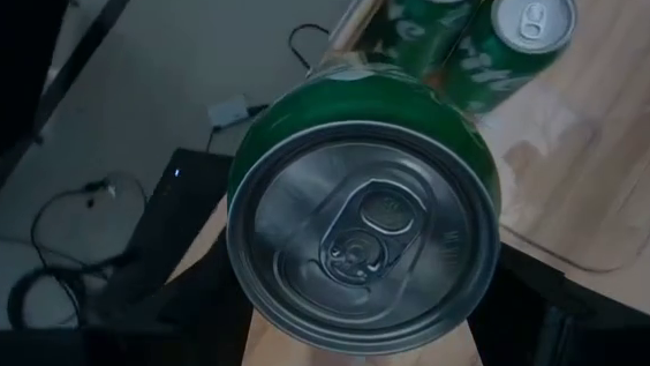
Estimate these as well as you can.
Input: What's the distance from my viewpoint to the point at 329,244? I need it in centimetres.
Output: Around 7.1 cm.
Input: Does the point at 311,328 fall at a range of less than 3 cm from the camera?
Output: no
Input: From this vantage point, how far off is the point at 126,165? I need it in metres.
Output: Somewhere near 1.247 m.
